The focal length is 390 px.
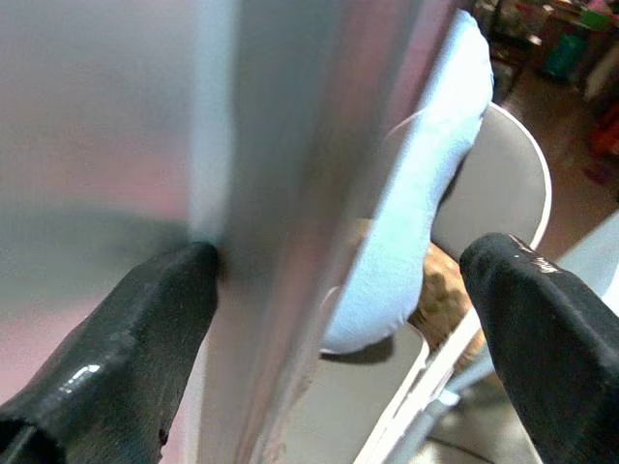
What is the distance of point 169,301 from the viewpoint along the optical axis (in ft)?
0.235

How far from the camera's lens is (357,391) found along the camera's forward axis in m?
0.481

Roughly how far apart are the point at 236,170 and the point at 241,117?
0.48 inches

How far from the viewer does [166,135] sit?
0.269ft

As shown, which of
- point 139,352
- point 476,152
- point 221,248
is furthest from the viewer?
point 476,152

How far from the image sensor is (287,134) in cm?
7.6

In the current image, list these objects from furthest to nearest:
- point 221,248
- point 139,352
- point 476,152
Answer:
point 476,152 → point 221,248 → point 139,352

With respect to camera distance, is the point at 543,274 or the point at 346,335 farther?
the point at 346,335

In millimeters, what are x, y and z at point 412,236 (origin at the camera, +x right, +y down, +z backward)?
(114, 9, -427)

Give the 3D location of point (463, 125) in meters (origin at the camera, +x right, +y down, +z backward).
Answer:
(0.159, -0.106, -0.397)

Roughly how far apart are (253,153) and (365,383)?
470mm

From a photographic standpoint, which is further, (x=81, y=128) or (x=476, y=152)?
(x=476, y=152)

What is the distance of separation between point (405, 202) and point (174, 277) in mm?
368

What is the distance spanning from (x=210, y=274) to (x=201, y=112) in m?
0.035

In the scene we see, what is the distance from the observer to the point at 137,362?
0.198 feet

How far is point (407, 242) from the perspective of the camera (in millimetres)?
426

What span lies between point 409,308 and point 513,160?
0.199m

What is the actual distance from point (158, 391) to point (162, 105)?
5.4cm

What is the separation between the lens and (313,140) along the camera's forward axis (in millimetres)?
75

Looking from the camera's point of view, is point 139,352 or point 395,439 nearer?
point 139,352

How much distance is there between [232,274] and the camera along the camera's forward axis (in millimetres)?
100

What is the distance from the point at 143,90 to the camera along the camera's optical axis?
0.075m

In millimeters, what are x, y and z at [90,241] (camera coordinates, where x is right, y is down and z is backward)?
(-51, 3, -91)
